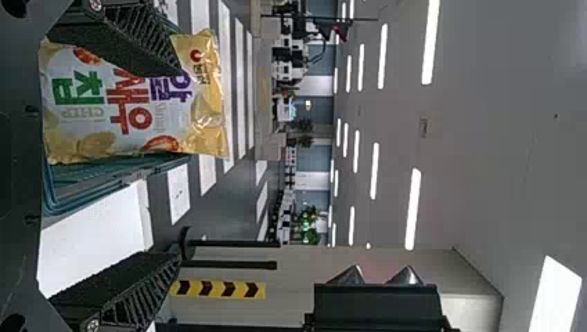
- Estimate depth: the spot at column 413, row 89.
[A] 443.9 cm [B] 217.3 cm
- [A] 443.9 cm
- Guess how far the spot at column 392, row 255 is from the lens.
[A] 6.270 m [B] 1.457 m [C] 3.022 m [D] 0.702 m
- [C] 3.022 m
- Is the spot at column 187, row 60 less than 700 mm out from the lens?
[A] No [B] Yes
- [B] Yes
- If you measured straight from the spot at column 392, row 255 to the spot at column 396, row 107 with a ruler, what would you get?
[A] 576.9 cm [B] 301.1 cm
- [B] 301.1 cm
